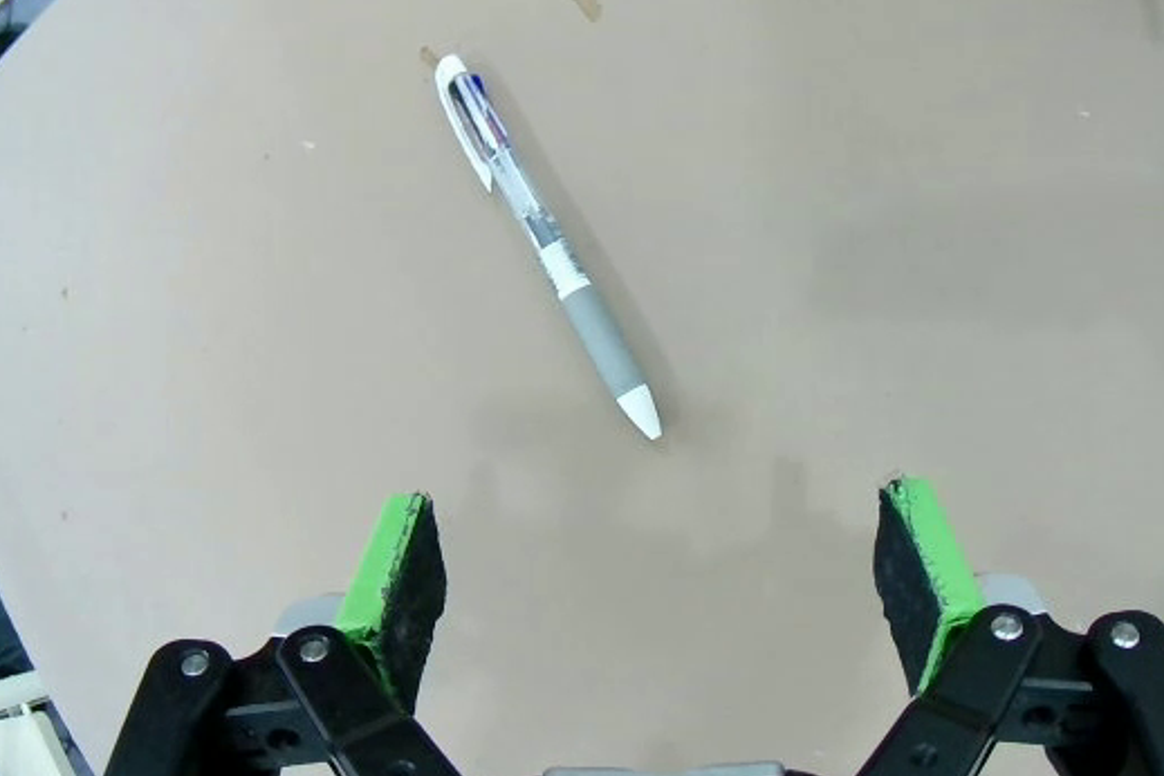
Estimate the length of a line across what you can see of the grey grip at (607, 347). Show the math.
Actual size: about 3.3 cm
Edges: (577, 292), (630, 388)
Apparent size = sqrt((630 - 577)^2 + (388 - 292)^2) = 110 px
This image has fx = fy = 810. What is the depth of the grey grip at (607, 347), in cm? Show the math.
Distance from the camera = focal length * actual size / apparent size = 810 * 3.3 / 110 = 24.3 cm
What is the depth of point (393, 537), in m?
0.12
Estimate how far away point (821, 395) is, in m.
0.24
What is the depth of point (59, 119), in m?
0.30
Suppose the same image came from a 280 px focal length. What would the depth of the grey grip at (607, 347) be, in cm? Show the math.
Distance from the camera = focal length * actual size / apparent size = 280 * 3.3 / 110 = 8.4 cm
